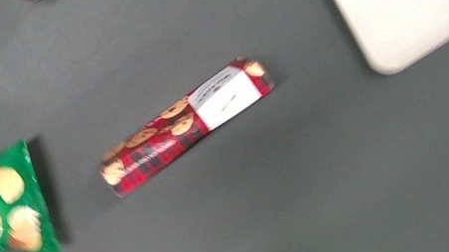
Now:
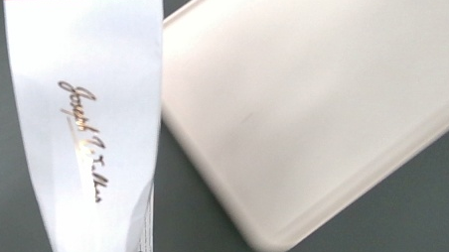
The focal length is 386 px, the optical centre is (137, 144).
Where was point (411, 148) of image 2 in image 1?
out of view
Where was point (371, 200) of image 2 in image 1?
out of view
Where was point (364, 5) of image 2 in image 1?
out of view
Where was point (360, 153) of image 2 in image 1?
out of view
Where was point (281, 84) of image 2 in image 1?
out of view
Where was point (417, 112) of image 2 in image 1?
out of view
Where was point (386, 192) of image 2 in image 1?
out of view
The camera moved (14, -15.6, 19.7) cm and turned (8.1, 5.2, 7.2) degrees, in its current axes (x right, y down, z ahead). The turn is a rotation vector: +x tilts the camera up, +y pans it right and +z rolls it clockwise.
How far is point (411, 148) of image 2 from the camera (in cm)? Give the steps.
Same point in image 1: out of view, so can't triangulate
Depth ~ 38.4 cm
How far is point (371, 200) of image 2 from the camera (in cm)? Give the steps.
Same point in image 1: out of view, so can't triangulate
Depth ~ 38.2 cm
